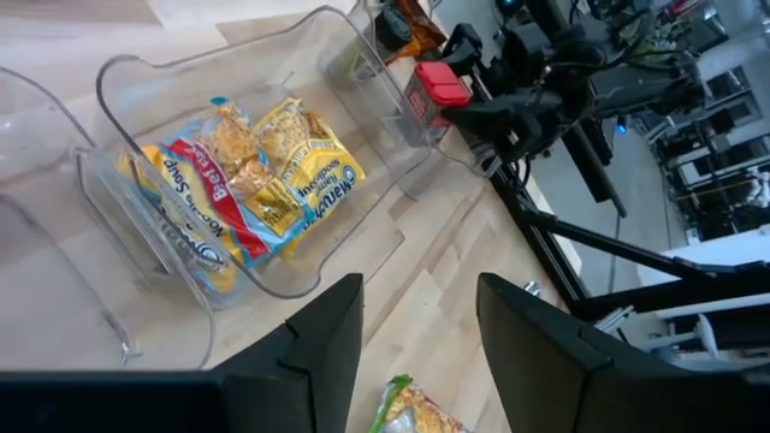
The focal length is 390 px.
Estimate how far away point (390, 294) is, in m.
0.437
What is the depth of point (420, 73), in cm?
43.9
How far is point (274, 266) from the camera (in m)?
0.348
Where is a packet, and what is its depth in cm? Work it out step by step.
Position in the image: (314, 164)
Endpoints: (268, 114), (336, 204)
Apparent size = √((336 − 268)² + (204 − 114)²) = 113 px
Real size ≈ 10.3 cm
Depth = focal length × real size / apparent size = 390 × 10.3 / 113 = 35.5 cm
